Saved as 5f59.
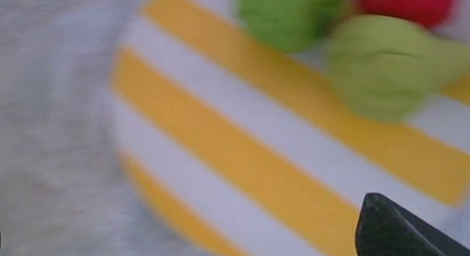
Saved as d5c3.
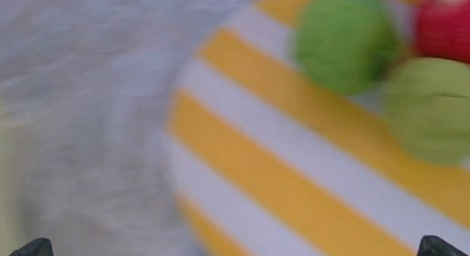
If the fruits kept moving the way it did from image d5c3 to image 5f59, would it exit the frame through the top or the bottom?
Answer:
the top
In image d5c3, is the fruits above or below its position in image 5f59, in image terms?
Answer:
below
